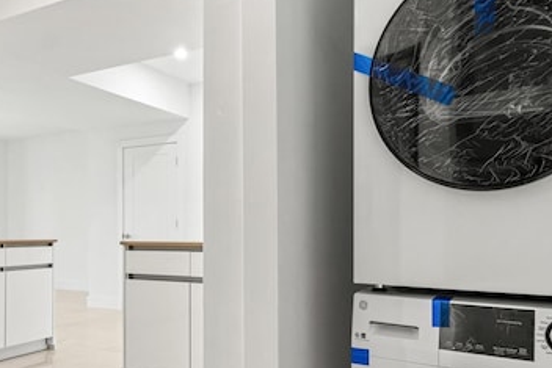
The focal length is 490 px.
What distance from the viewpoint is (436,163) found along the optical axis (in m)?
1.05

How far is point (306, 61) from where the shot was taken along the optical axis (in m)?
1.23

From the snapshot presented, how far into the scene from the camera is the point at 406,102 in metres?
1.09

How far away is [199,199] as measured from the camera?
6073 mm

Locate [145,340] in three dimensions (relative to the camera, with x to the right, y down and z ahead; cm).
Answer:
(-79, 96, 295)

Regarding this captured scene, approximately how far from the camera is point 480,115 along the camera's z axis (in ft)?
3.33

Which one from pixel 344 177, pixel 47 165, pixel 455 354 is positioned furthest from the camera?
pixel 47 165

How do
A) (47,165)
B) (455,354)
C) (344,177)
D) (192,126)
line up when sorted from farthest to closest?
(47,165) → (192,126) → (344,177) → (455,354)

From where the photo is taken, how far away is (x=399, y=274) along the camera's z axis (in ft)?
3.52

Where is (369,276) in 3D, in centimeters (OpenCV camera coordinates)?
(22, 21, 111)

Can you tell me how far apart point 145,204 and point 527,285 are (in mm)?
5991

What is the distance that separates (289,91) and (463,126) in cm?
38

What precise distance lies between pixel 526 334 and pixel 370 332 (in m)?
0.31

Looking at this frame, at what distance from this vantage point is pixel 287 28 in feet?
3.75

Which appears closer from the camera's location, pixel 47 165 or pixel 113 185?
pixel 113 185

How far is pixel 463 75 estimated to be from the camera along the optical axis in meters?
1.04

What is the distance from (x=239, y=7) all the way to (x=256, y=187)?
1.29 ft

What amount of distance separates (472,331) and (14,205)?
29.5ft

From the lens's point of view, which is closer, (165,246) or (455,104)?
(455,104)

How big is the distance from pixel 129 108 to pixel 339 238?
4.87 m

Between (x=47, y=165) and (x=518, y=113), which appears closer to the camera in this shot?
(x=518, y=113)

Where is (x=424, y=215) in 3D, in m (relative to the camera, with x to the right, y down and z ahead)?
(0.32, 0.07, 1.06)

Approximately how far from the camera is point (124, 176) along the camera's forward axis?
6722 millimetres
